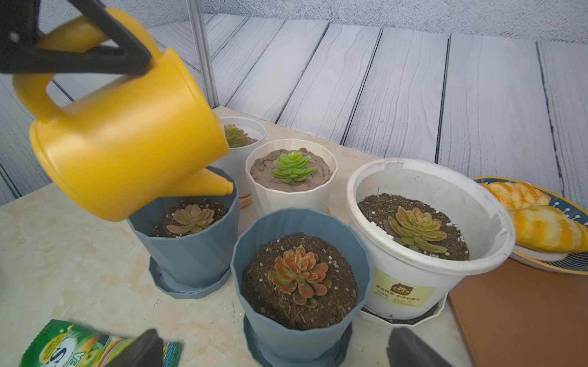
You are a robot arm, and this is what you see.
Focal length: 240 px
Between the point at (x=15, y=187) and the point at (x=66, y=291), the one that comes first in depth is the point at (x=66, y=291).
The pinkish succulent at (x=191, y=218) appears at a camera distance of 31.1 cm.
The point at (x=194, y=19) and the point at (x=15, y=187) are 61.4 cm apart.
The straight-line distance between the point at (x=292, y=199) and the pinkish succulent at (x=191, y=218) is 14.1 cm.
The point at (x=376, y=113) lies at a distance from the point at (x=80, y=344) of about 65.4 cm.
Taking the point at (x=292, y=199) as the reference, the point at (x=194, y=19) is farther away by 41.0 cm.
